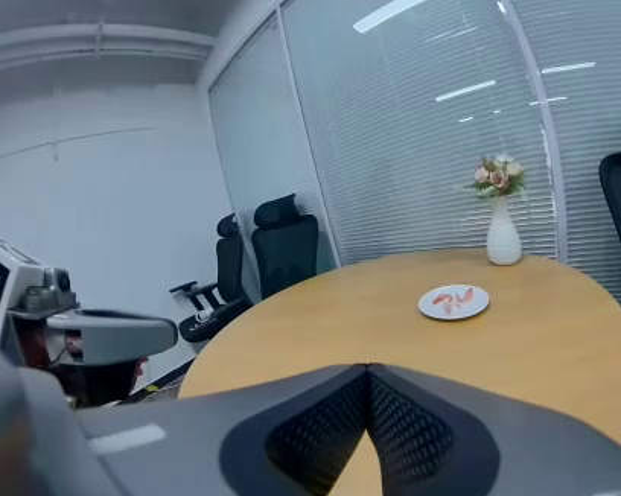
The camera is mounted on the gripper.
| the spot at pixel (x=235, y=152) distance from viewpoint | 69 in |
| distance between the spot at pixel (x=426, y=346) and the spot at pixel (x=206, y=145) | 89 in |
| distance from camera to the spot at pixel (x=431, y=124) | 29 in |
